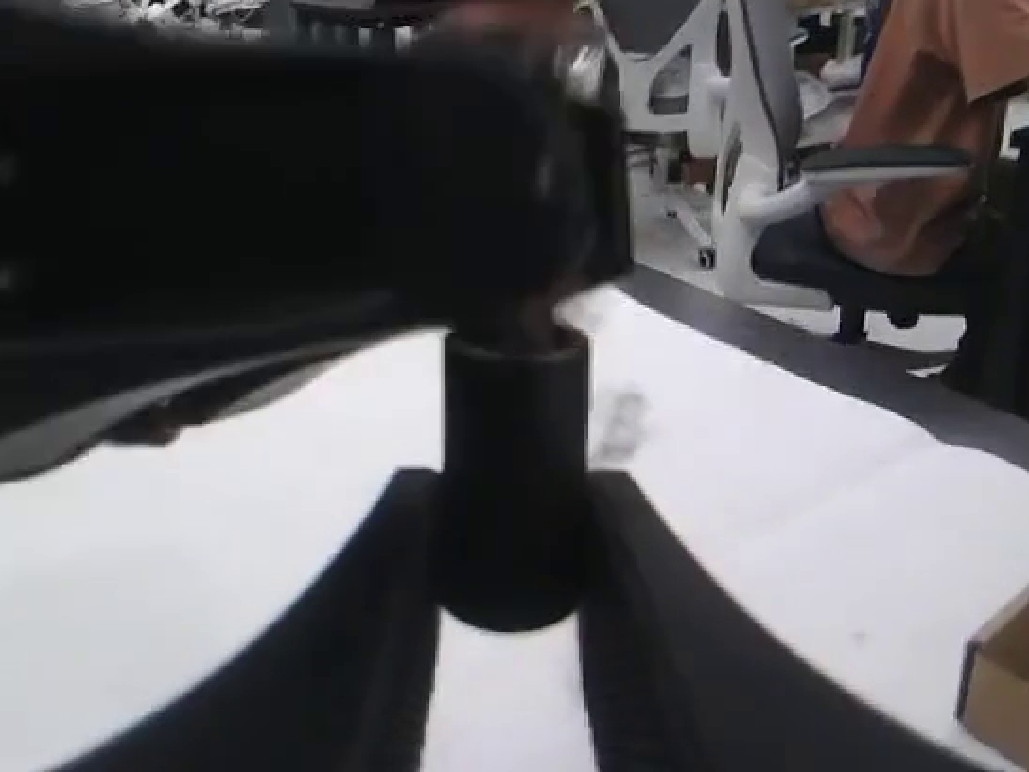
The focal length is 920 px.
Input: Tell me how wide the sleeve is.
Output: 1.8 cm.
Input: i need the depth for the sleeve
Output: 10.6 cm.
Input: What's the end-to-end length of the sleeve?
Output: 3.3 cm.
